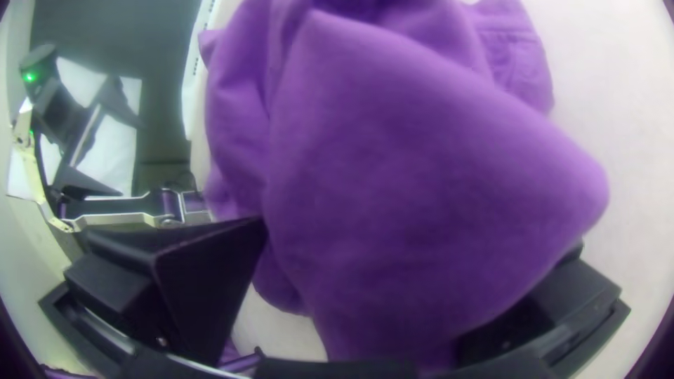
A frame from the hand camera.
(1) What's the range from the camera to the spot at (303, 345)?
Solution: About 20.0cm.
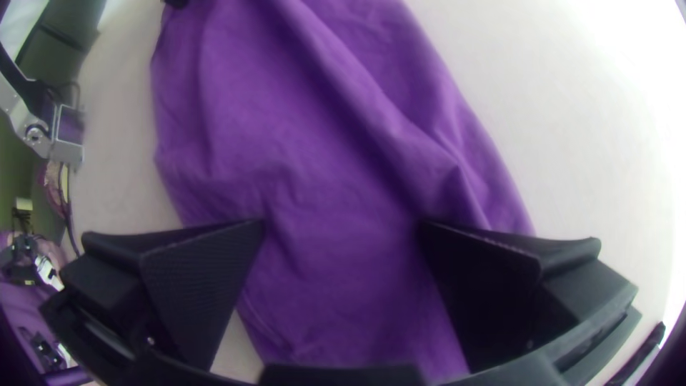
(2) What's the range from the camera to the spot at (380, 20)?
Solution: About 10.4cm.
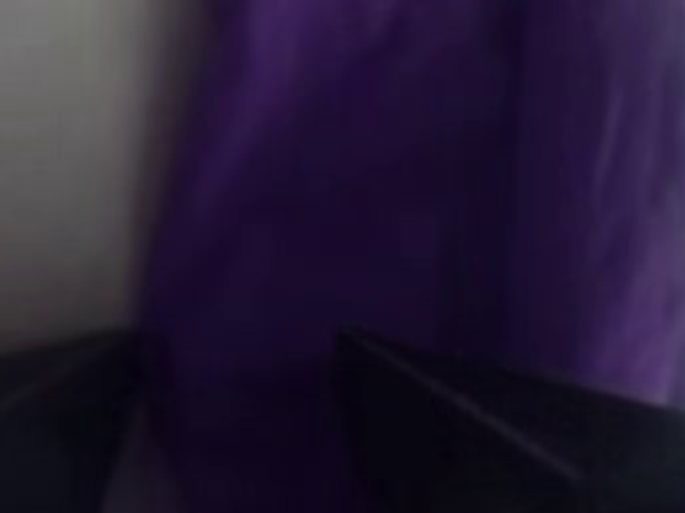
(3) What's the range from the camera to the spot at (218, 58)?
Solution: About 11.5cm.
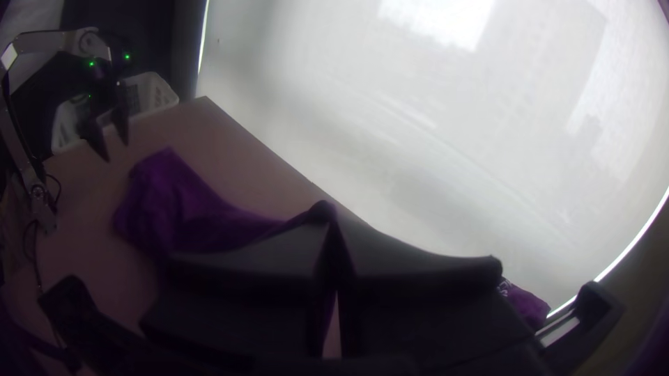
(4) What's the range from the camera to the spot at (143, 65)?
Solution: About 113.9cm.
